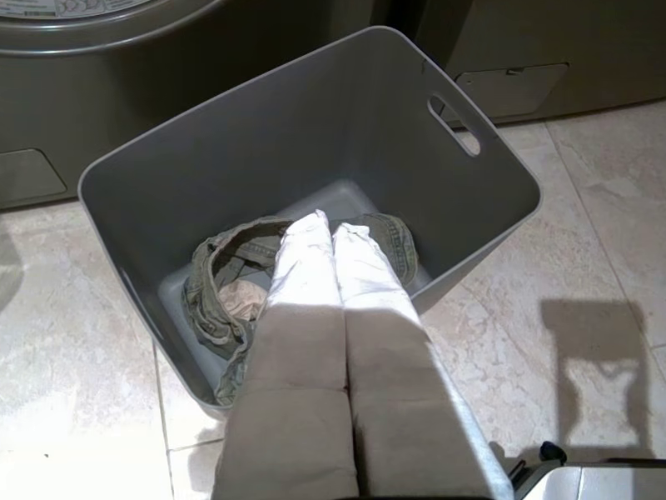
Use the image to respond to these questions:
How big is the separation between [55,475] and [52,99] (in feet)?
1.477

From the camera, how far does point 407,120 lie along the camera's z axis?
633 millimetres

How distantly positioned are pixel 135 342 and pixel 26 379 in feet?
0.484

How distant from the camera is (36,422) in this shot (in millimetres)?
644

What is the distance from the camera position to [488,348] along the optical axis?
2.474 feet

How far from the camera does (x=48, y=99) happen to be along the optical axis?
1.880ft

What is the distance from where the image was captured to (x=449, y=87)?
0.550 meters

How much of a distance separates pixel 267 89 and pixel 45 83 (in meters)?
0.243

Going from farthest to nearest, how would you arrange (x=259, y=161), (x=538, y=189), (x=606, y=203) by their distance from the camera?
(x=606, y=203) > (x=259, y=161) > (x=538, y=189)

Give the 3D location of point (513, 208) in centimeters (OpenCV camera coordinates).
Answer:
(17.3, -4.0, 54.4)

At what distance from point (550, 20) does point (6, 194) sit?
744 mm

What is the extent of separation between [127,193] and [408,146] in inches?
12.97

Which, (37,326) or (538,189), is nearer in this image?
(538,189)

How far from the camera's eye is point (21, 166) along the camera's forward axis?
656 millimetres

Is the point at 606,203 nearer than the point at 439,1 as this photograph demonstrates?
No

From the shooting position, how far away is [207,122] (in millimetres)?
527

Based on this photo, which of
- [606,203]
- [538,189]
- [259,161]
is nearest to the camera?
[538,189]

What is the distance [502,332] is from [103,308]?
0.552 metres

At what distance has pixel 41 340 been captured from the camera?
68.7 cm

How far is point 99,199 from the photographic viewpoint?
0.494 meters

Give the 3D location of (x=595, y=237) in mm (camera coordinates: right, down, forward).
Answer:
(389, -18, 846)

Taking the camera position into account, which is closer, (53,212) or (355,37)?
(355,37)

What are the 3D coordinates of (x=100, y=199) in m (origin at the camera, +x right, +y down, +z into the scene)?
(-0.224, -0.048, 0.497)
